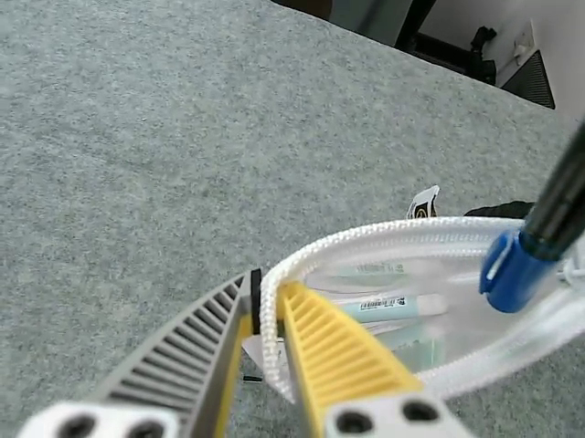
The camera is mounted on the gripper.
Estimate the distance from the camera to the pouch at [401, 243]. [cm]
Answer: 14.5 centimetres
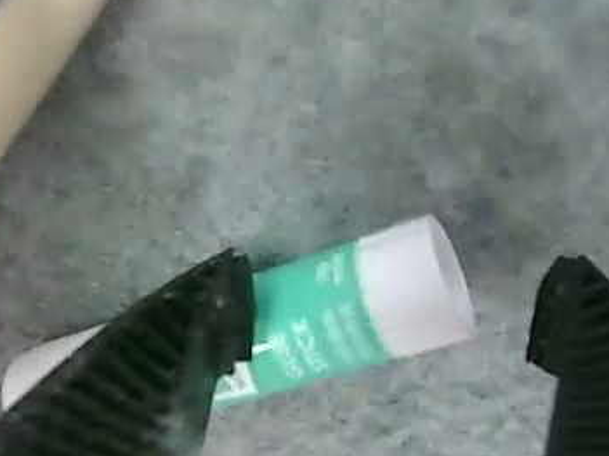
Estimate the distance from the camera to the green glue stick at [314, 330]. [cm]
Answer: 13.0 centimetres
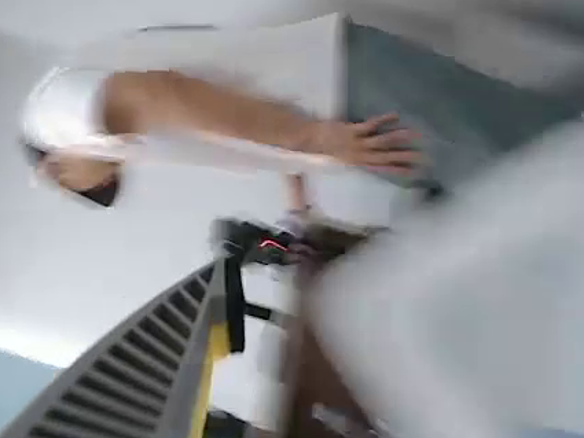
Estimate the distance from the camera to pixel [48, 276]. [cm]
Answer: 148.0 centimetres
